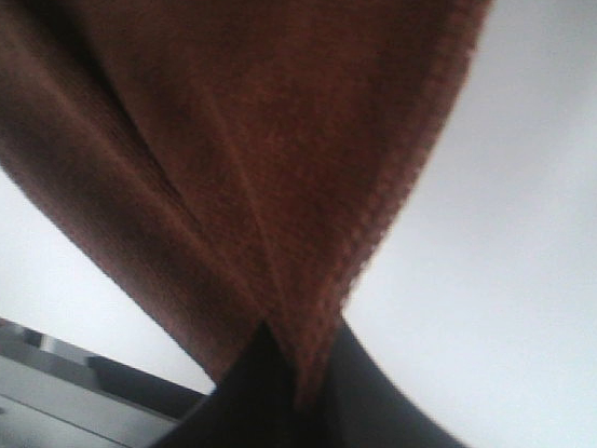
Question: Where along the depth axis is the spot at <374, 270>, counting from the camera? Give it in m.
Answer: 0.300

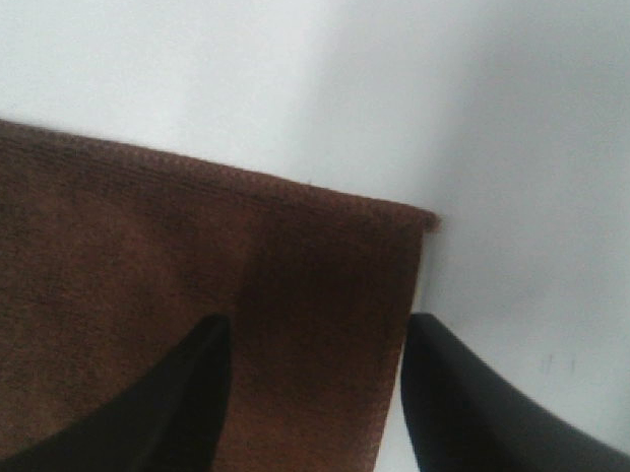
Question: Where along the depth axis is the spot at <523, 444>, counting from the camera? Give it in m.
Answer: 0.070

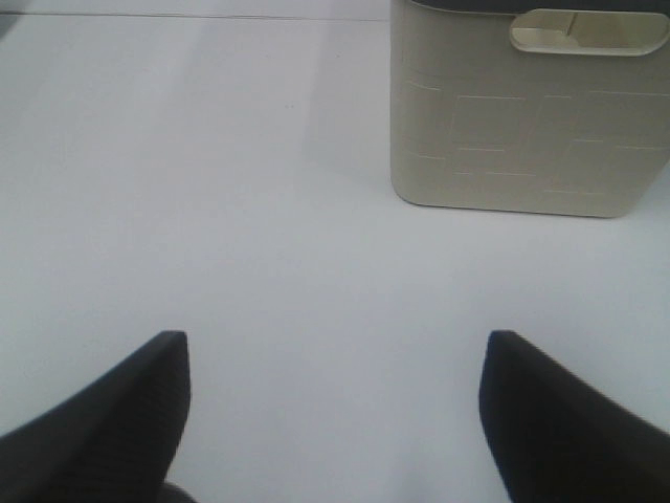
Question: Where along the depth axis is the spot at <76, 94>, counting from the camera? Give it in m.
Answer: 0.589

